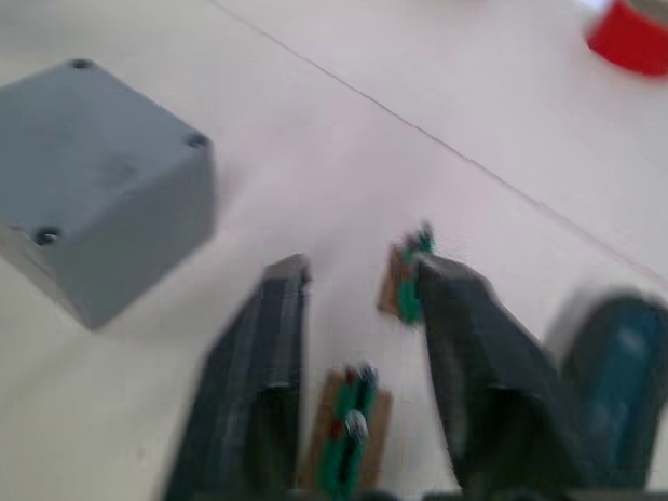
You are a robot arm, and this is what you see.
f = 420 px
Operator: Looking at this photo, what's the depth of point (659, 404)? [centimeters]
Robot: About 17.4 cm.
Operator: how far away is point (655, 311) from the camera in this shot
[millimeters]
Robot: The camera is 198 mm from point (655, 311).
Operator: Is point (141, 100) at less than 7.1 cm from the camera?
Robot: No.
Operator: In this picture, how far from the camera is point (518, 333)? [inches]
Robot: Roughly 2.7 in.
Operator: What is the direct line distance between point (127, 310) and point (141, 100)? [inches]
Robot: Looks like 3.4 in.
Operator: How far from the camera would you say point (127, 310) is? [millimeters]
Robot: I'd say 174 mm.
